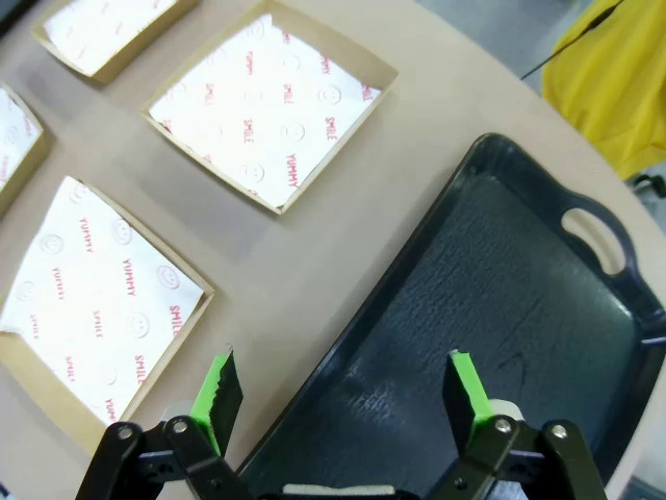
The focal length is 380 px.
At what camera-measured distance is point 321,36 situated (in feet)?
0.91

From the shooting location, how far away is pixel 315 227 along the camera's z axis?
0.861 ft

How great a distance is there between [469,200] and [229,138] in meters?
0.19

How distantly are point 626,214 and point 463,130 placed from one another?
20.9cm

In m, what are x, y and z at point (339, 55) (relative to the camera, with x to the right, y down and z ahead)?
(0.005, -0.168, 0.283)

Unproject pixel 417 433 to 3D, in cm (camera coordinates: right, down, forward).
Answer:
(5.9, 12.3, 24.0)

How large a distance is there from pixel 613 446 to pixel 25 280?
1.652 feet

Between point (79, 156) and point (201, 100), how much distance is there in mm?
110

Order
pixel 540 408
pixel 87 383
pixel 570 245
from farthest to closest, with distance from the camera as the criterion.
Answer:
pixel 570 245, pixel 540 408, pixel 87 383

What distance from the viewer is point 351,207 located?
0.881 feet

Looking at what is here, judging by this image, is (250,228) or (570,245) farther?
(570,245)

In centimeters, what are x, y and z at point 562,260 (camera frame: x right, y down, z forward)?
(19.5, 0.3, 28.1)

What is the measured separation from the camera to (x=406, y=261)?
0.801ft

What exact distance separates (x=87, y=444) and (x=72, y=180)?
7.13 inches

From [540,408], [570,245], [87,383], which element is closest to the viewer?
[87,383]

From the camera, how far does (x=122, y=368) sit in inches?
8.93

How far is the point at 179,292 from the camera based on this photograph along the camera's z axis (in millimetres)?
233

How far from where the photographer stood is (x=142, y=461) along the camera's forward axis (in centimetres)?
8.0

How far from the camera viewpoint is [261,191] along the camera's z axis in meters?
0.26

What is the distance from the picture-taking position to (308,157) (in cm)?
27.0

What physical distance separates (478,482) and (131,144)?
298 millimetres

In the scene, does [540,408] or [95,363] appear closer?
[95,363]

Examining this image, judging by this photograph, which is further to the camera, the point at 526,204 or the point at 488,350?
the point at 526,204
